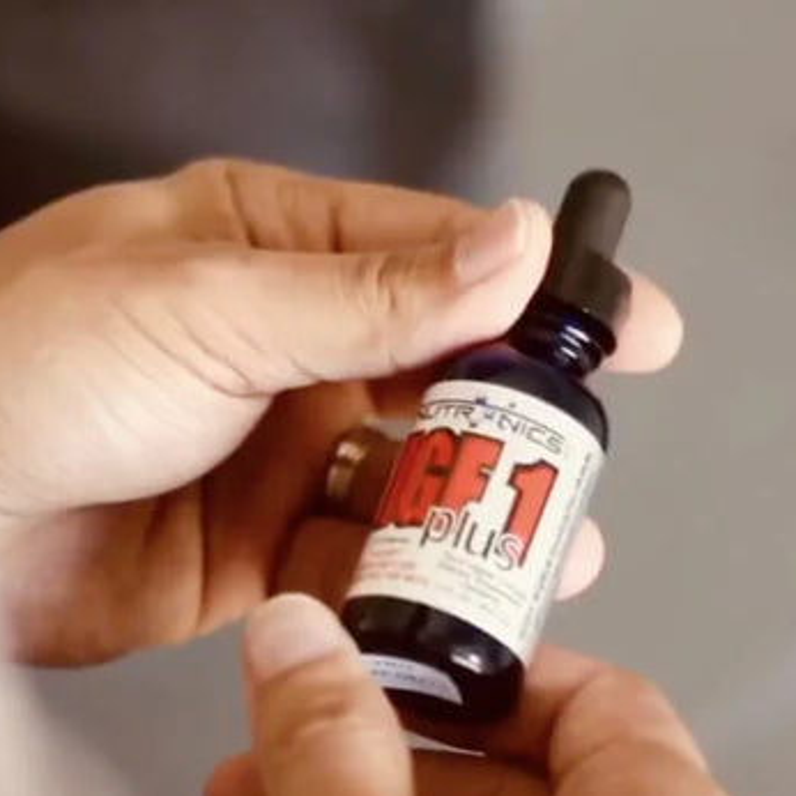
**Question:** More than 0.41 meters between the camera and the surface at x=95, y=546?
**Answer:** yes

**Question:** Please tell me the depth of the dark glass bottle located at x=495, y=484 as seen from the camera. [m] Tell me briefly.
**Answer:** 0.481 meters or so.

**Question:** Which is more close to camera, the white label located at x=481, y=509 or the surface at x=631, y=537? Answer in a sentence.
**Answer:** That would be the white label located at x=481, y=509.

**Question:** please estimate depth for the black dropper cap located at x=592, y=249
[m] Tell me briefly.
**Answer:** Approximately 0.504 meters.

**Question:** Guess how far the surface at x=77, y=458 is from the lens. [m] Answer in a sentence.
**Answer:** It's about 0.547 meters away.

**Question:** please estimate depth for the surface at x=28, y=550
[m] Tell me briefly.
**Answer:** Maybe 0.580 meters.

